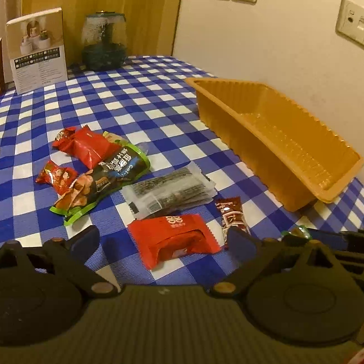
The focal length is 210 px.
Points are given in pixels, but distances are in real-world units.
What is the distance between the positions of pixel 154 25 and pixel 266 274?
29.22 inches

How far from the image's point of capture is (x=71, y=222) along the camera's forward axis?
0.161 metres

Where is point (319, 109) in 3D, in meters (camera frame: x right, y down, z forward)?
(0.301, -0.152, 0.359)

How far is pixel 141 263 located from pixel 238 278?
11.3 cm

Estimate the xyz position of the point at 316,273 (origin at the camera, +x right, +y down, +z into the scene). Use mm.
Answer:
(51, 34, 61)

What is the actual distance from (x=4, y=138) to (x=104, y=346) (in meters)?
0.347

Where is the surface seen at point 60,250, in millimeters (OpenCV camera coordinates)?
(-52, 30, 77)

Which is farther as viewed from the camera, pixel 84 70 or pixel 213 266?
pixel 84 70

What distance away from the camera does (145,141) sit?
0.276 meters

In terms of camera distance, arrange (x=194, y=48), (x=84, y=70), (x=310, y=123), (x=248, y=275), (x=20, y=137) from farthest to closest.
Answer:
(x=194, y=48) > (x=84, y=70) > (x=310, y=123) > (x=20, y=137) > (x=248, y=275)

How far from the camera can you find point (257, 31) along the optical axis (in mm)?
395

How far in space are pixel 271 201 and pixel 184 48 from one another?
624mm

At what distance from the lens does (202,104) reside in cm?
30.7

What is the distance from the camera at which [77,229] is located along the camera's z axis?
17.1 cm

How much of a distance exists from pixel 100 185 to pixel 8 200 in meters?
0.116

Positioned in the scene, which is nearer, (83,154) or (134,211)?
(134,211)

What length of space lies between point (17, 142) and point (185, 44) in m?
0.614

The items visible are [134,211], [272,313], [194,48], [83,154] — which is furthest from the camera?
[194,48]

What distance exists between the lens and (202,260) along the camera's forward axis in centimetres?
17.2

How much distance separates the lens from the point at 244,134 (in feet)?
0.811

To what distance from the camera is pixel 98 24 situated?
1.204 feet

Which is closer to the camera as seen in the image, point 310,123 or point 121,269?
point 121,269

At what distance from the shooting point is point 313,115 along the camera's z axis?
317mm
